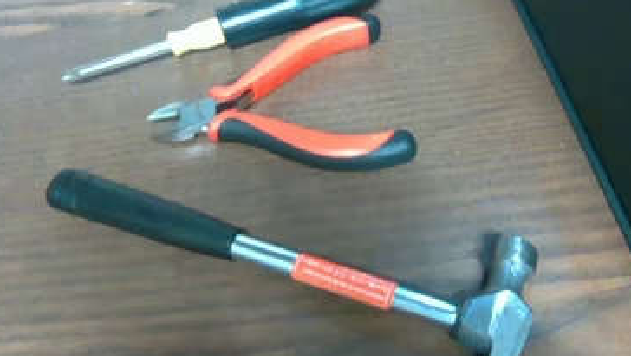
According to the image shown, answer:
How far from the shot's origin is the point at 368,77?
248 mm

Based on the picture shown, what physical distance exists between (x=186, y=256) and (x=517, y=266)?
0.117 m

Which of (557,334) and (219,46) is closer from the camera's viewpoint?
(557,334)

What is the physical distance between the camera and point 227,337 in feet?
0.623

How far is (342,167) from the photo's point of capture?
217 millimetres

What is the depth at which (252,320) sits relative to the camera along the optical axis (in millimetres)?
193

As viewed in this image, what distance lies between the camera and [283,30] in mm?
261

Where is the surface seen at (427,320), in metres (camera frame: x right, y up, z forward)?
(0.036, -0.046, 0.177)

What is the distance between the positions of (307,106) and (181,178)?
6.0cm

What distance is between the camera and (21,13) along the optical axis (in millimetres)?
298

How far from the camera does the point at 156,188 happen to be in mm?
228

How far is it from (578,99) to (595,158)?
26 millimetres

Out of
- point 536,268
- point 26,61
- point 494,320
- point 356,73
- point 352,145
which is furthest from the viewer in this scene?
point 26,61

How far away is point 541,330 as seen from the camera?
0.178m

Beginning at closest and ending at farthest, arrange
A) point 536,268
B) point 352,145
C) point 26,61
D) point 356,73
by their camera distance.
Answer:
point 536,268, point 352,145, point 356,73, point 26,61

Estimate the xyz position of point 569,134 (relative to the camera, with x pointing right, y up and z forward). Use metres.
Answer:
(0.101, 0.017, 0.220)

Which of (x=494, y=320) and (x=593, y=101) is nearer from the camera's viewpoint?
(x=494, y=320)

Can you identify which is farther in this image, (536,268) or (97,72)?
(97,72)

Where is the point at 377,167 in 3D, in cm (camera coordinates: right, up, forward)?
(2.4, 0.4, 21.7)

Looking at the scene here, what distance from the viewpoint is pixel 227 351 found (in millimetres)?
187

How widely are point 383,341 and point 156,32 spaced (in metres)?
0.185

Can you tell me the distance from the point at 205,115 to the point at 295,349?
0.103 m

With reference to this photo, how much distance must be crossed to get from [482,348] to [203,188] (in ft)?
0.398
